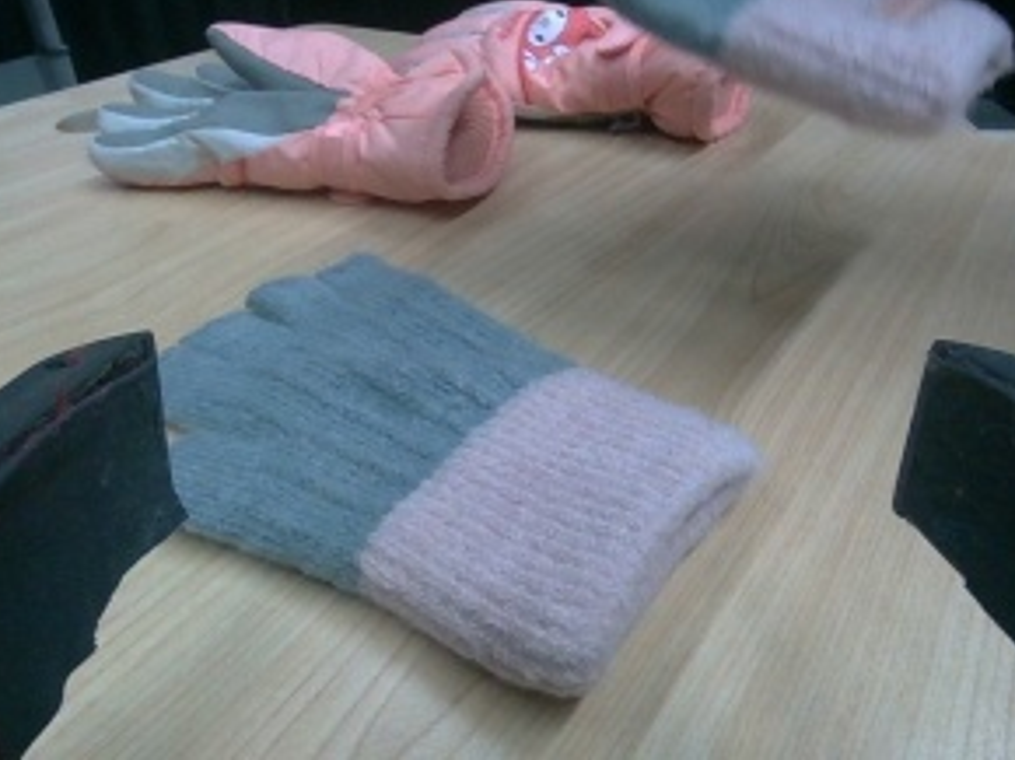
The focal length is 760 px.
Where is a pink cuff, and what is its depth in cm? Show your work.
Pixel: (561, 520)
Edge pixels: (462, 445), (656, 594)
Apparent size = sqrt((656 - 462)**2 + (594 - 445)**2) = 245 px
Actual size ~ 5.2 cm
Depth = focal length * actual size / apparent size = 760 * 5.2 / 245 = 16.1 cm
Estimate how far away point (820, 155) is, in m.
0.352
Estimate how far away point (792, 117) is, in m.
0.399
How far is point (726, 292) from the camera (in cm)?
25.5
